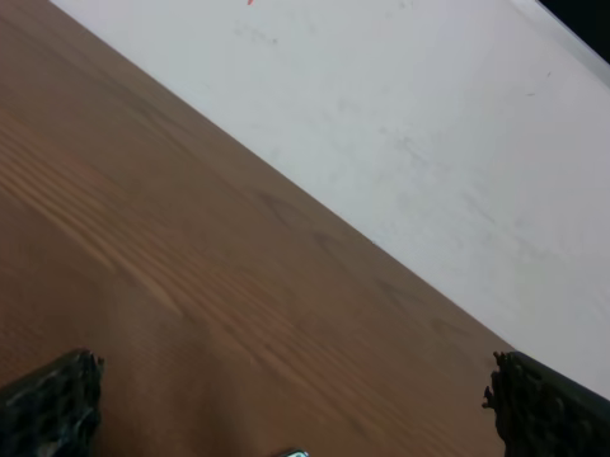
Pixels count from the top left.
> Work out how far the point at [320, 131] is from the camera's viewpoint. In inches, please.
It's roughly 23.4in from the lens.
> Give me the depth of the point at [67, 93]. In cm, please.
The point at [67, 93] sits about 43.2cm away.
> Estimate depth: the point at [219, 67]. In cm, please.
It's about 57.7cm away.
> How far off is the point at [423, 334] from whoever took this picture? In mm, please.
534mm from the camera.
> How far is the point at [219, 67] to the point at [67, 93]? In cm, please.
That's roughly 21.3cm.
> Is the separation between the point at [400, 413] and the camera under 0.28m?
Nope.
